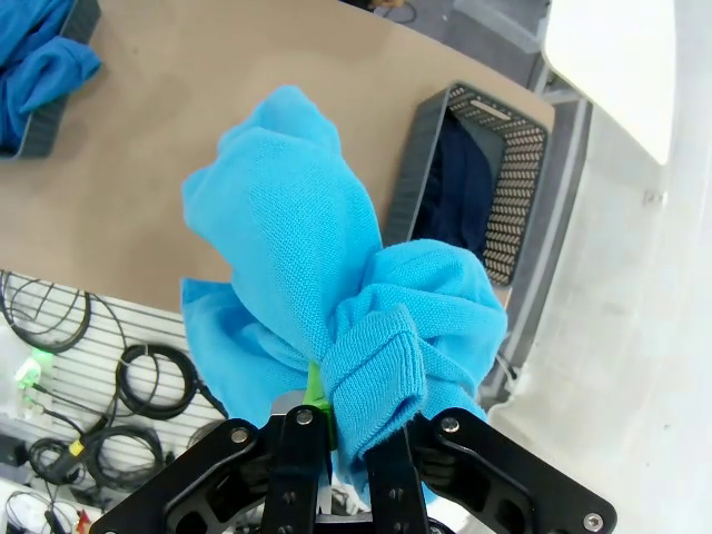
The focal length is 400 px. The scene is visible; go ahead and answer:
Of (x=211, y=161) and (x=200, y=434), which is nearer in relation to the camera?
(x=211, y=161)

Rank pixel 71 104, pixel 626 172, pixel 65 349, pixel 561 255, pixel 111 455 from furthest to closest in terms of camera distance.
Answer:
pixel 561 255
pixel 626 172
pixel 111 455
pixel 65 349
pixel 71 104

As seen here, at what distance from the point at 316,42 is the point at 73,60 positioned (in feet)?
1.284

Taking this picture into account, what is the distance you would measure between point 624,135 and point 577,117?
0.327 metres

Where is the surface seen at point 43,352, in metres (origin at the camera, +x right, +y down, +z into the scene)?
(-0.662, 0.155, 0.671)

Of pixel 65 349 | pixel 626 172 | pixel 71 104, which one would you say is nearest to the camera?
pixel 71 104

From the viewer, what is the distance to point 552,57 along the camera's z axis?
0.745 m

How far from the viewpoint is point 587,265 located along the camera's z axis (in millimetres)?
1701

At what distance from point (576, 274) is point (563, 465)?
90.0cm

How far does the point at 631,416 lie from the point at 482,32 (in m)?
1.797

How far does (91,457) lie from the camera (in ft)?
2.354

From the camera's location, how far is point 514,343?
1.963 meters

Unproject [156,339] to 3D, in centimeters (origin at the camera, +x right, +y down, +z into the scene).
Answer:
(-41.0, 12.6, 76.2)

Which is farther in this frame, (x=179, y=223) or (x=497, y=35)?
(x=497, y=35)

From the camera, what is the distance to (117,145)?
54.5 centimetres

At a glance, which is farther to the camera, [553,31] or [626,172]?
[626,172]

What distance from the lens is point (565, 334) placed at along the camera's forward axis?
1.727 metres

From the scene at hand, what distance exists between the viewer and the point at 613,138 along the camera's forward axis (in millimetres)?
1659

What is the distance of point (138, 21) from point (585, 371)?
1.921 meters

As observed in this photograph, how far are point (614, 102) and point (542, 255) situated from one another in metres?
1.191

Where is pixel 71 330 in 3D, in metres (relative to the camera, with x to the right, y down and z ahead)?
(-0.588, 0.108, 0.693)

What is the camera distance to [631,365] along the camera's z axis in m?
1.346

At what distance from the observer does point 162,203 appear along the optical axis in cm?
58.9
